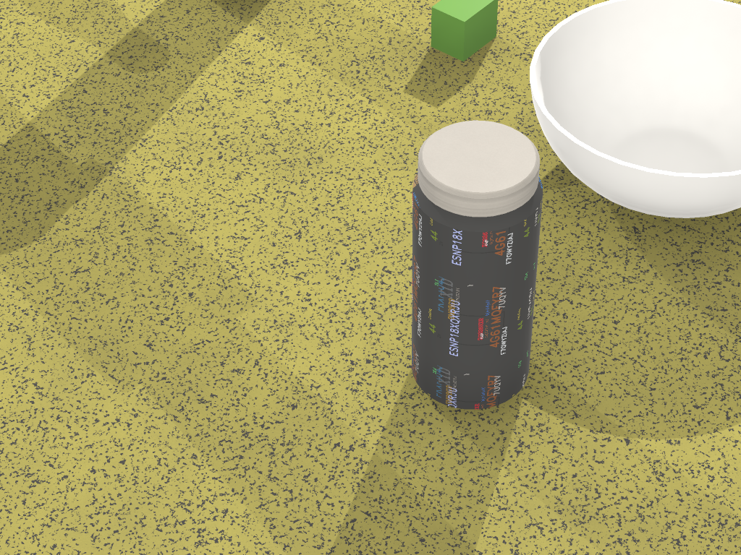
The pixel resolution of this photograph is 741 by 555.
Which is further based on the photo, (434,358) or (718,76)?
(718,76)

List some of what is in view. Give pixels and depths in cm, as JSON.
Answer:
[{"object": "bowl", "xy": [647, 102], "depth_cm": 100.1}]

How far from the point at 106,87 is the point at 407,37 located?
7.87 inches

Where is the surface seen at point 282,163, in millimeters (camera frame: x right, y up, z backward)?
(-53, 69, -980)

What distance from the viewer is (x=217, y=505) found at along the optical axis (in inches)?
31.16

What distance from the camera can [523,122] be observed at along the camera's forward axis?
100.5 cm

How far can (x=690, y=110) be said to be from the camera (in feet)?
3.273

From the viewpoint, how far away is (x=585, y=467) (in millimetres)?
805

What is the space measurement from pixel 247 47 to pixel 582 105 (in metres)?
0.230

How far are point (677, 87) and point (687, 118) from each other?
0.068 feet

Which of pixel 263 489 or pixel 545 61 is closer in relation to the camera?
pixel 263 489

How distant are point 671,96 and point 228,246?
0.293 m

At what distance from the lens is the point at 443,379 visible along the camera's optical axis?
2.678 ft

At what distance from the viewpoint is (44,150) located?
0.992 m

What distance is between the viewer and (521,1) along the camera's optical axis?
3.613 feet

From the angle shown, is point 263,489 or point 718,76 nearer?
point 263,489

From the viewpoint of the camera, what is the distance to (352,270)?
0.911 metres

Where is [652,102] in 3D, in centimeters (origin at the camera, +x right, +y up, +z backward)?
(17.4, 10.8, -100.1)
